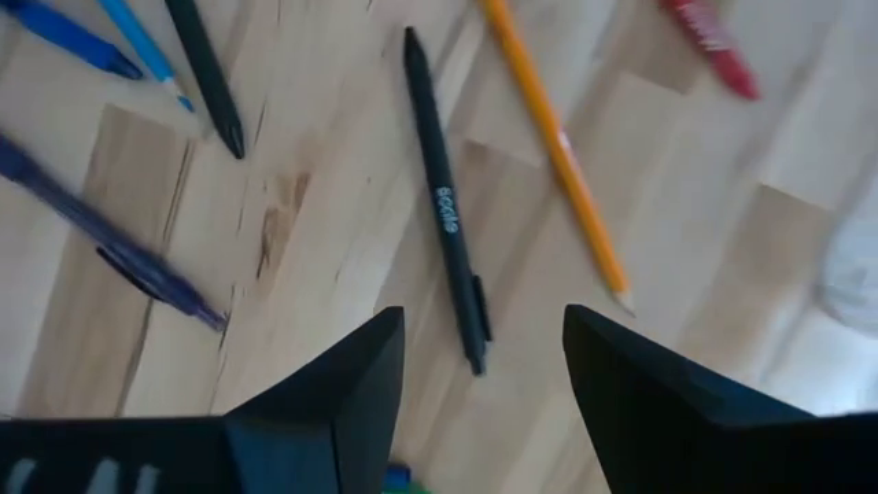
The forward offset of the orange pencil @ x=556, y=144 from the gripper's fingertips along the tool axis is 3.6 inches.
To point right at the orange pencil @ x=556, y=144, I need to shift 1.3 inches to the right and 1.2 inches up.
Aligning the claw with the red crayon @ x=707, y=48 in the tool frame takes 3.8 inches to the right and 2.7 inches up.
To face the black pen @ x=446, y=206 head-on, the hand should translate 0.5 inches to the left and 0.3 inches up.
